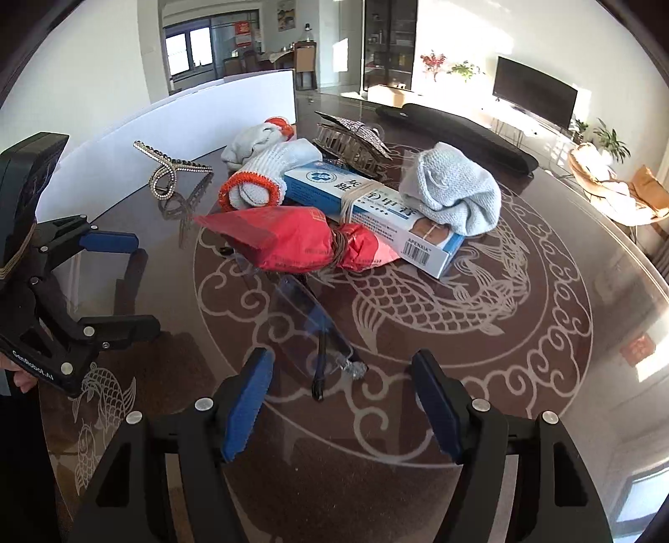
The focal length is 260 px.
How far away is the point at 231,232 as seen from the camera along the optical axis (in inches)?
3.48

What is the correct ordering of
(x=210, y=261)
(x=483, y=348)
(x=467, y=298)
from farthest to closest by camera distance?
(x=210, y=261)
(x=467, y=298)
(x=483, y=348)

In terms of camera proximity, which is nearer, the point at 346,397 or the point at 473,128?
the point at 346,397

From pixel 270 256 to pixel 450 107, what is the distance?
302.3cm

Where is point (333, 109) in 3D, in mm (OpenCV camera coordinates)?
(-12, -373, 446)

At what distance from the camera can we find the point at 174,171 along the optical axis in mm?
221

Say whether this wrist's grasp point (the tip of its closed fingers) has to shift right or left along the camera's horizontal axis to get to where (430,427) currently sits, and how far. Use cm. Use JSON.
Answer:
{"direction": "right", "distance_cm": 4.2}

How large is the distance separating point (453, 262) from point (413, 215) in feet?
0.14

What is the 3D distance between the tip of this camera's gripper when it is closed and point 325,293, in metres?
0.04

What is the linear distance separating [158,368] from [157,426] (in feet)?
0.24

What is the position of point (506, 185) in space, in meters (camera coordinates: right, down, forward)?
(0.208, -0.127, 0.255)

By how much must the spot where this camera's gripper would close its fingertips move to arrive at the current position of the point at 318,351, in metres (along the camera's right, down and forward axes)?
(-0.012, -0.003, 0.000)

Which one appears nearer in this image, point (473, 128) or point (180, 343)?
point (180, 343)

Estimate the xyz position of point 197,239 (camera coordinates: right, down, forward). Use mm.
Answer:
(-117, -40, 186)

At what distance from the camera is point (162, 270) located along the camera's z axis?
166 millimetres

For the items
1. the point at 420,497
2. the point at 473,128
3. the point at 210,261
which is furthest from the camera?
the point at 473,128

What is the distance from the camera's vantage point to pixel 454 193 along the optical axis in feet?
0.43

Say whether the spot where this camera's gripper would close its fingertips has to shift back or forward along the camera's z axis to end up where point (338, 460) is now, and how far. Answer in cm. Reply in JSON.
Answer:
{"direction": "back", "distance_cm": 3.3}

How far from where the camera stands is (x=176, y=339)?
131 mm

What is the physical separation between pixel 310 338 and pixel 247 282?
5.8 centimetres

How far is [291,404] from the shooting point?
112 millimetres

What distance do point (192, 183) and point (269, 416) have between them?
0.27 meters

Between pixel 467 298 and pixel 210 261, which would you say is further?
pixel 210 261

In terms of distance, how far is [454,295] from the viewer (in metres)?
0.15

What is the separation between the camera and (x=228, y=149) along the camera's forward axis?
22.7cm

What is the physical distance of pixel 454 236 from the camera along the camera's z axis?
0.15 meters

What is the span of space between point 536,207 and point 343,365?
28.9 cm
